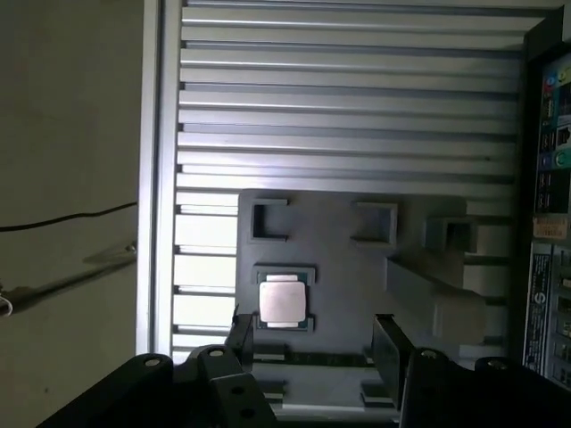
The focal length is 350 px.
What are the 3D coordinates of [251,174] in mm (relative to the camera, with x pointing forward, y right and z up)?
(341, -34, 43)

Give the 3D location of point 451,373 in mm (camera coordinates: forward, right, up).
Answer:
(103, 49, -46)

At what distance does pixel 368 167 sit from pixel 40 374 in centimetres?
139.9

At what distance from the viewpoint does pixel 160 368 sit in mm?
97

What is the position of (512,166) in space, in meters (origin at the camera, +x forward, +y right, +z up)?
(0.336, 0.218, 0.050)

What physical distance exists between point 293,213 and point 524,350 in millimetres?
249

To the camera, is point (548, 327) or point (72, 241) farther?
point (72, 241)

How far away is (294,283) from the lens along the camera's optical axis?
32.2 centimetres

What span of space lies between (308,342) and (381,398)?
8.2 cm

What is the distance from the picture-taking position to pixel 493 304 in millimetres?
342

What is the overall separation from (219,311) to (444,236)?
22.0 centimetres

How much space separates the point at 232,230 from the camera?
0.344 metres

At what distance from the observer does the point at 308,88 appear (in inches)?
13.29

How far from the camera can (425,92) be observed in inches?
13.20

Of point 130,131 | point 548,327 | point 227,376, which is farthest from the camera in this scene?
point 130,131

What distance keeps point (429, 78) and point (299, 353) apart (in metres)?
0.291

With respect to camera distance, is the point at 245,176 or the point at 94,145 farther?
the point at 94,145

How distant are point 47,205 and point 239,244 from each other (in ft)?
3.642

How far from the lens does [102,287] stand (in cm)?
117.5

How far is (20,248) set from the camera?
116.8cm

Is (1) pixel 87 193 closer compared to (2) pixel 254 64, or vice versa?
(2) pixel 254 64

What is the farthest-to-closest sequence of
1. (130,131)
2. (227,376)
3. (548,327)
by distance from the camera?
(130,131), (548,327), (227,376)

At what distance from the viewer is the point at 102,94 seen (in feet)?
3.746
